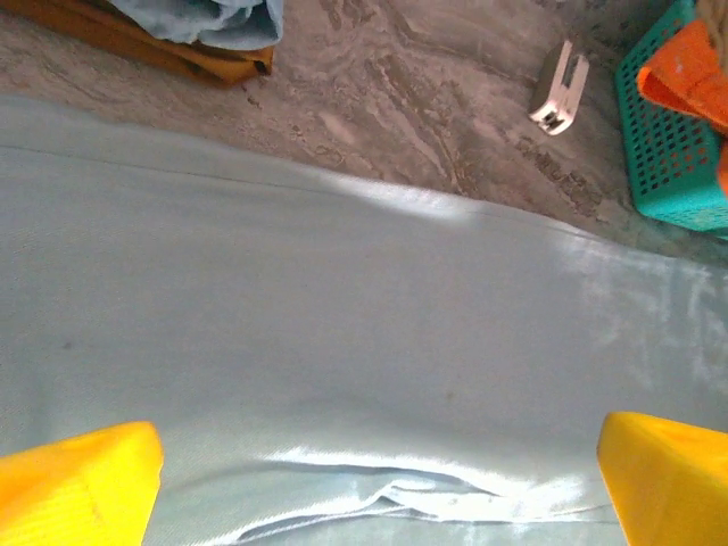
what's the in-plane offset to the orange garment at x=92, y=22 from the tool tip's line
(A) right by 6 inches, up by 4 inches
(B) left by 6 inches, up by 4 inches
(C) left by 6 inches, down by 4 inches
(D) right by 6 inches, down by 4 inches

(B)

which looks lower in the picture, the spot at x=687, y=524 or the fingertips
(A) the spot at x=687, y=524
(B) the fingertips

(A)

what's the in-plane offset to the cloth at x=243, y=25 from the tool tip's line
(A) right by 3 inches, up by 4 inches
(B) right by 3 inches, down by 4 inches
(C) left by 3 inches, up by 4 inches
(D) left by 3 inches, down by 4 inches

(C)

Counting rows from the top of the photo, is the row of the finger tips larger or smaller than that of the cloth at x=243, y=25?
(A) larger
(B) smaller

(A)

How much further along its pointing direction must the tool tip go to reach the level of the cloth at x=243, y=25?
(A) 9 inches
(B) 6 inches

(A)

